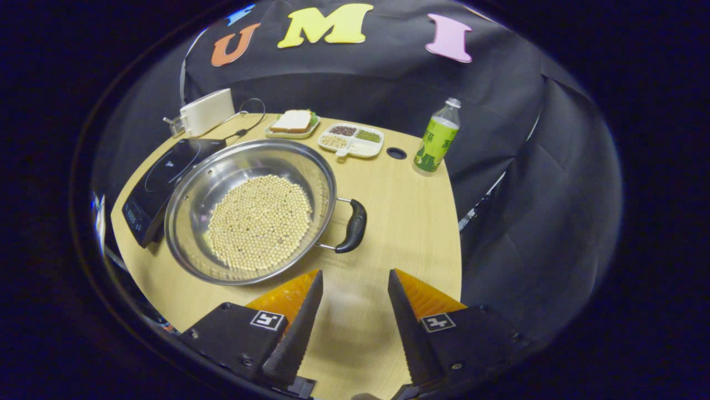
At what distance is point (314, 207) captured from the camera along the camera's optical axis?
0.875ft

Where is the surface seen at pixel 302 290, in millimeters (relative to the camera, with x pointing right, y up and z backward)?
(-39, -69, -110)

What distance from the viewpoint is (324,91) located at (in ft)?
1.798

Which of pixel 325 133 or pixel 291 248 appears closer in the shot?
pixel 291 248

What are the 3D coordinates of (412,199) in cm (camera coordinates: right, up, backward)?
(11.2, 1.2, -33.9)

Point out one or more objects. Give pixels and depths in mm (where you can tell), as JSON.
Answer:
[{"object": "green bottle", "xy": [437, 139], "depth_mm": 312}, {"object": "cooktop", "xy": [161, 183]}]

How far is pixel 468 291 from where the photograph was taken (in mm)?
621

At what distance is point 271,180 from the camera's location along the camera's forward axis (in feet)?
1.006

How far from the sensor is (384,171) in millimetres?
384

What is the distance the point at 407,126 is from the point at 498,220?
600 mm

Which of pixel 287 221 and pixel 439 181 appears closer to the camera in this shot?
pixel 287 221

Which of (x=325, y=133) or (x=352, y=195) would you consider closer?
(x=352, y=195)

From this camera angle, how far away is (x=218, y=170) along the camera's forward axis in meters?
0.258

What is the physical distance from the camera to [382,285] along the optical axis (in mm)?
222

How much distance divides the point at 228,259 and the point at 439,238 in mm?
346

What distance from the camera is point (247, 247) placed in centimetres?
22.4

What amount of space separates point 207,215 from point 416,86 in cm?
73.0

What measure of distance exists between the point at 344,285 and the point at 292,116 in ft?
1.693
